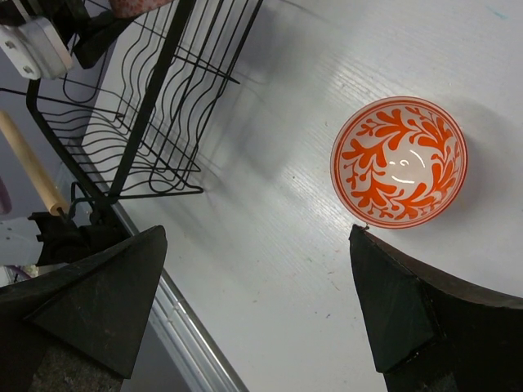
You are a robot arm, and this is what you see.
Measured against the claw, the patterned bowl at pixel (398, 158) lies right.
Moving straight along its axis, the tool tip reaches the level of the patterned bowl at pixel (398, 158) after 15 cm.
